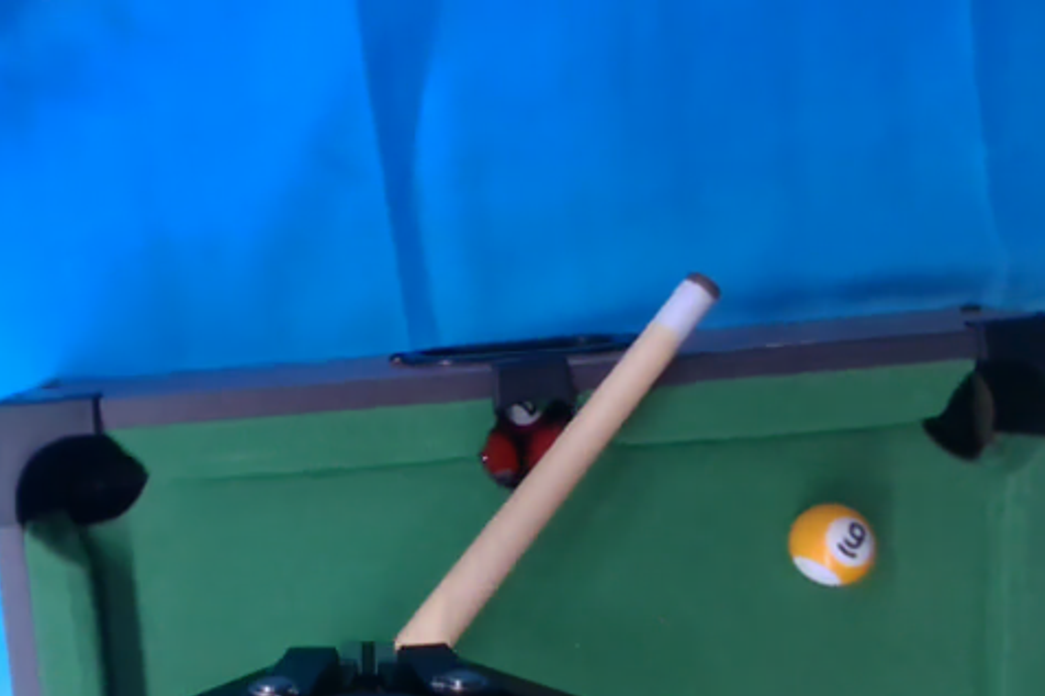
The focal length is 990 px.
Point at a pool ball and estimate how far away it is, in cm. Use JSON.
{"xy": [830, 534], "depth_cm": 30.9}
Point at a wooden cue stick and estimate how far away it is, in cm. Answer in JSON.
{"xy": [519, 519], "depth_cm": 29.0}
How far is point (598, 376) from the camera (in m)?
0.31
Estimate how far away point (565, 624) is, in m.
0.34
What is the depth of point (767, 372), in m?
0.31
